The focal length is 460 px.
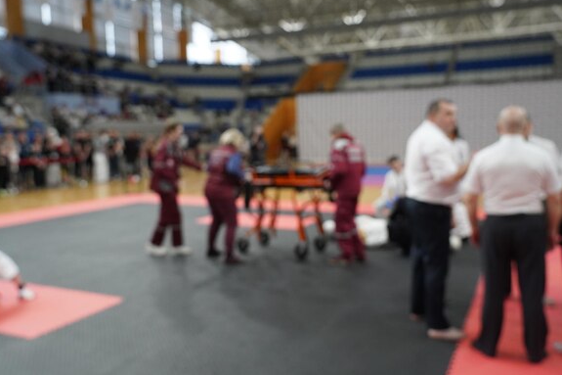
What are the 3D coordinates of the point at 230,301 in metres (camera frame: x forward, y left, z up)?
(3.84, 0.42, -0.95)

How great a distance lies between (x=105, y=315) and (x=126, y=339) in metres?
0.55

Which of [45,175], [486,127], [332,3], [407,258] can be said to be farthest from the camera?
[332,3]

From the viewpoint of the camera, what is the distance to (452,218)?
3.13 m

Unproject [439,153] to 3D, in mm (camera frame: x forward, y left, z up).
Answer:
(2884, -1004, 217)

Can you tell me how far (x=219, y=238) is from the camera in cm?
612

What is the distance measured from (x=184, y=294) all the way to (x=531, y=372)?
2.70m

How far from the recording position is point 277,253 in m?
5.39

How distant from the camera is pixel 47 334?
328 centimetres

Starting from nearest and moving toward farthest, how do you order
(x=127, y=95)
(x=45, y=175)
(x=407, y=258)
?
(x=407, y=258) < (x=45, y=175) < (x=127, y=95)

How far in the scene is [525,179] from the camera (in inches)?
98.8

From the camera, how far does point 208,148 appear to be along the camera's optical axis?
21.5m

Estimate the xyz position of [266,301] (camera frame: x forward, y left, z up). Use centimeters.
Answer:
(382, 12, -94)

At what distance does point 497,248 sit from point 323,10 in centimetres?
1686

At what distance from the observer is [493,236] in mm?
2631

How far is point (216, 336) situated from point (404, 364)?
1.26 meters

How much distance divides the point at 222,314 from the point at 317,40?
18331 mm

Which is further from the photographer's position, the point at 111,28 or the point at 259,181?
the point at 111,28

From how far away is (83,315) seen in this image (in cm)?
362

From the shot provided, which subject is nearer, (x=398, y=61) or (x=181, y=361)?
(x=181, y=361)

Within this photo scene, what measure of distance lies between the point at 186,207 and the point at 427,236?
259 inches

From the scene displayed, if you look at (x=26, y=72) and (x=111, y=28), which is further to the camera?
(x=111, y=28)

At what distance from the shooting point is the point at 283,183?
518 centimetres
